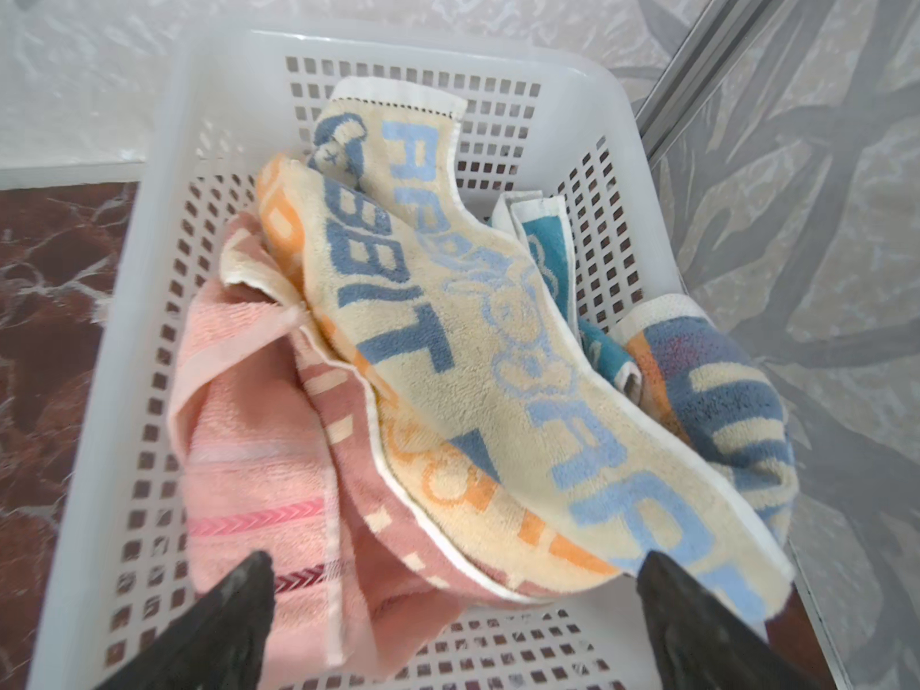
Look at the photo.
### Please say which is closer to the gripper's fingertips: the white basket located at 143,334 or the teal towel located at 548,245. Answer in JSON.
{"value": "white basket"}

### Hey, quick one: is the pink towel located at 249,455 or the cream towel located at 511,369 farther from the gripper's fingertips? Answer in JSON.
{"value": "pink towel"}

